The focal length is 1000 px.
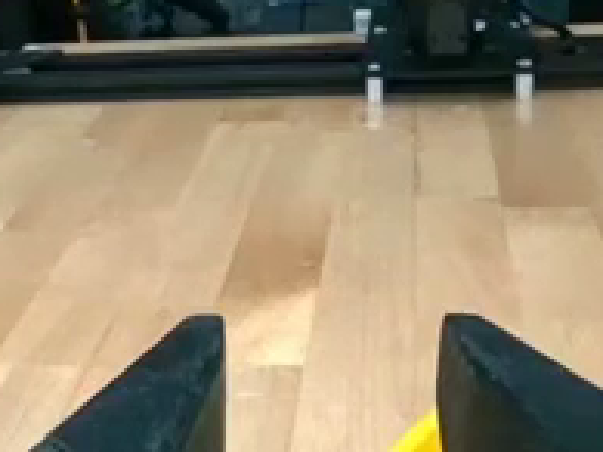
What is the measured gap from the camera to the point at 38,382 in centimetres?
43.1

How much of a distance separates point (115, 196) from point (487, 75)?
0.967 feet

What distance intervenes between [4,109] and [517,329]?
48.9 cm

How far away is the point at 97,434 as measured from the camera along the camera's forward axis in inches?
2.95

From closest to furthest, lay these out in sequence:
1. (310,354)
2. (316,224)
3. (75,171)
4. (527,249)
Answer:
1. (310,354)
2. (527,249)
3. (316,224)
4. (75,171)

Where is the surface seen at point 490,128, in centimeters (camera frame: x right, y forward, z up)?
(12.5, 68.3, 6.6)

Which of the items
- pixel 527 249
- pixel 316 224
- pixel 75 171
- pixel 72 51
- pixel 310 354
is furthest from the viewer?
pixel 72 51

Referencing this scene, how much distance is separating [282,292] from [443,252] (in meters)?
0.089

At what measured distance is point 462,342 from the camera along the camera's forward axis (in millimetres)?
100

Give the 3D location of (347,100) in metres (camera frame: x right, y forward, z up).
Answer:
(0.033, 0.749, 0.094)

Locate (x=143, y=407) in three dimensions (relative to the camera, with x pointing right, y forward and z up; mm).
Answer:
(-13, 81, -14)

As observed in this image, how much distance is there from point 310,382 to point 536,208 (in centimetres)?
20.2

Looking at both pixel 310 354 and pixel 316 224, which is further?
pixel 316 224

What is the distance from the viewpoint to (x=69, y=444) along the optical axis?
74 millimetres

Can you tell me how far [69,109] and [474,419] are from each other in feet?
2.351

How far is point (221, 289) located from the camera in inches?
19.64

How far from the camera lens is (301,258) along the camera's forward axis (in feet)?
1.726

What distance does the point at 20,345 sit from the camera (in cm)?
45.8

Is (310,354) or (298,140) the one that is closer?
(310,354)

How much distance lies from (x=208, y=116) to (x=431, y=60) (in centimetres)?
17.1

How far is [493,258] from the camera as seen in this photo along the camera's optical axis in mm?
511

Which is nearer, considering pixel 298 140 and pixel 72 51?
pixel 298 140

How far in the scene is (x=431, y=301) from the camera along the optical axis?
1.560ft
